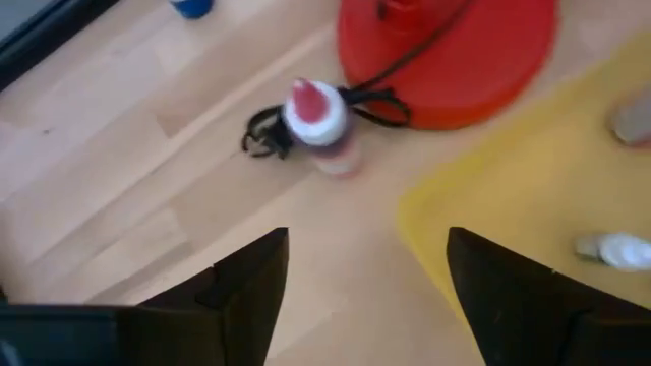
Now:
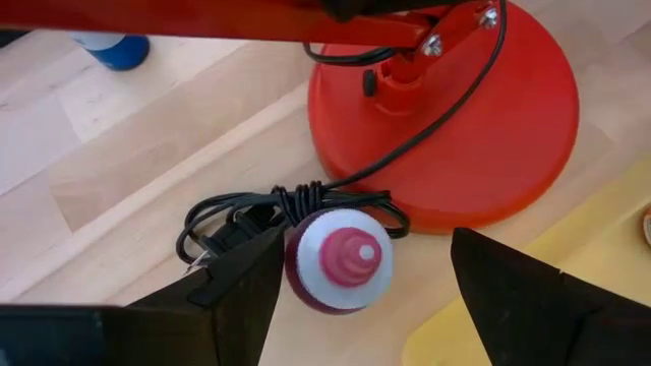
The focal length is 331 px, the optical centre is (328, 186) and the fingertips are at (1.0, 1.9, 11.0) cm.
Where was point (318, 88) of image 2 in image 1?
[344, 15]
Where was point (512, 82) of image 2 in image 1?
[496, 2]
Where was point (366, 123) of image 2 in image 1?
[379, 42]
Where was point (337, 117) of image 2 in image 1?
[357, 38]
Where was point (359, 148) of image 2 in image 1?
[373, 61]
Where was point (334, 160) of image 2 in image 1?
[354, 71]
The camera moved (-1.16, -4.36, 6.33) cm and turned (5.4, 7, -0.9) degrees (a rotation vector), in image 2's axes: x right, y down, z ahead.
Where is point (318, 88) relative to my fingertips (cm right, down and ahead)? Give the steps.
Same point in image 1: (344, 15)
Lens distortion: small
With the camera's turn undone = (344, 15) rotated by (-5.4, -7, 0.9) degrees = (306, 53)
Parallax in y = 53 - 88 = -35 px
Pixels from centre = 53 - 186 = -133 px
Depth = (focal length * move down - pixels from centre * move ahead) / parallax = (331 * (-4.36) - (-133) * 6.33) / (-35) = (-1443.16 - (-841.89)) / (-35) = -601.27 / (-35) = 17.2 cm
Right of the camera = (x - centre x) * depth / focal length = (318 - 328) * 17.2 / 331 = -0.5 cm
Down from the camera = (y - centre y) * depth / focal length = (88 - 186) * 17.2 / 331 = -5.1 cm
From the fingertips = (right, down, depth) - fingertips = (-0.5, -5.1, 17.2) - (1.0, 1.9, 11.0) = (-1.5, -7.0, 6.2) cm
Between the fingers? no
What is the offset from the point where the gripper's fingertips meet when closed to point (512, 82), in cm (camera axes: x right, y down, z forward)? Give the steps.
Same point in image 1: (496, 2)
Lens distortion: small
With the camera's turn undone = (496, 2) rotated by (-5.4, -7, 0.9) degrees = (444, 51)
Parallax in x = 444 - 512 = -68 px
Pixels from centre = 444 - 328 = 116 px
Depth = (focal length * move right - pixels from centre * move ahead) / parallax = (331 * (-1.16) - 116 * 6.33) / (-68) = (-383.96 - 734.28) / (-68) = -1118.24 / (-68) = 16.4 cm
Right of the camera = (x - centre x) * depth / focal length = (512 - 328) * 16.4 / 331 = 9.1 cm
Down from the camera = (y - centre y) * depth / focal length = (82 - 186) * 16.4 / 331 = -5.2 cm
From the fingertips = (right, down, depth) - fingertips = (9.1, -5.2, 16.4) - (1.0, 1.9, 11.0) = (8.1, -7.1, 5.4) cm
Between the fingers? no
